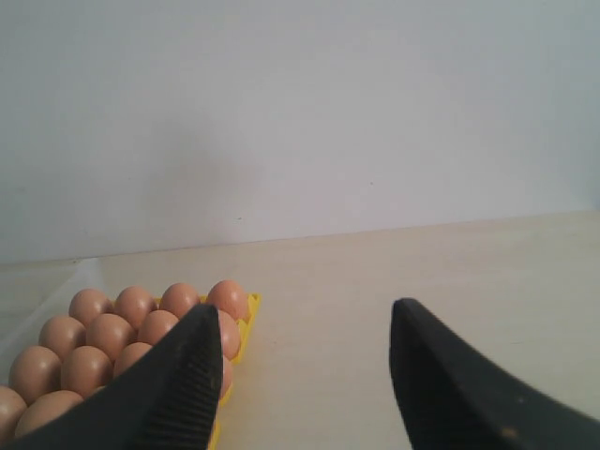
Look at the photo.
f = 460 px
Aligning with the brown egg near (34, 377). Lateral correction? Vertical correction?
212 mm to the left, 185 mm down
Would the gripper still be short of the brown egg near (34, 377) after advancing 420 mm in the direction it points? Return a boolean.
false
